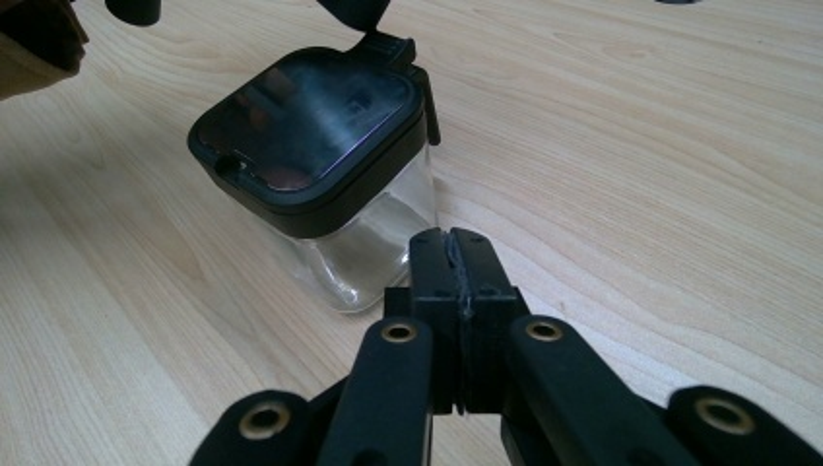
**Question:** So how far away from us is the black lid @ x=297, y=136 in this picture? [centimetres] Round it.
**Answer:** 15 centimetres

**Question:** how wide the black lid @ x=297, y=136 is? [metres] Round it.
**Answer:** 0.07 metres

